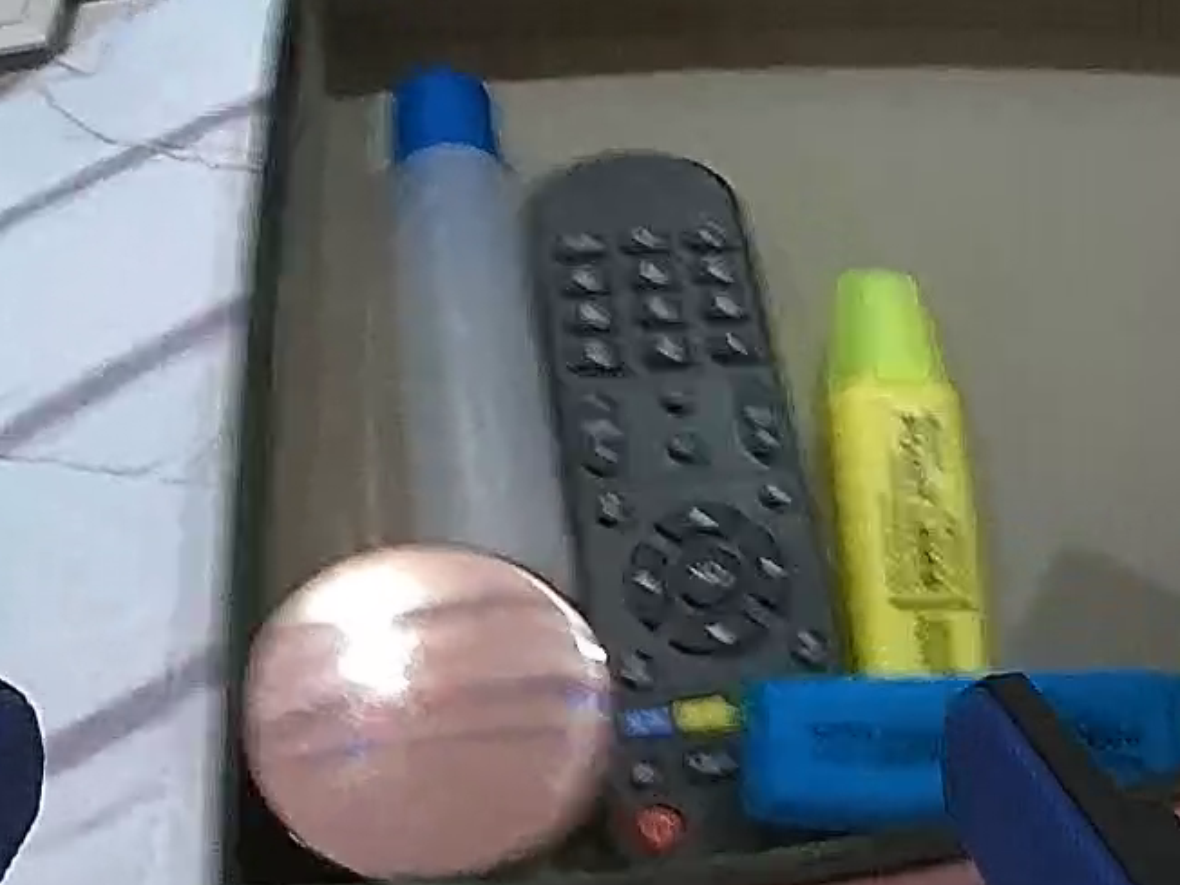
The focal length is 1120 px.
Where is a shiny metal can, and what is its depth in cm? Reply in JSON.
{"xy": [429, 715], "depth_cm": 12.9}
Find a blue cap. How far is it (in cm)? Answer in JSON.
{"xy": [446, 114], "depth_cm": 23.6}
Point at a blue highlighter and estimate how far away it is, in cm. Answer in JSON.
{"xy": [891, 750], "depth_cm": 14.3}
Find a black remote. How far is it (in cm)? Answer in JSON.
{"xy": [670, 368], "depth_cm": 20.1}
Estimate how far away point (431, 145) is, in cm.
23.0
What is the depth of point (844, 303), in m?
0.21
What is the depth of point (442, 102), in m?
0.24
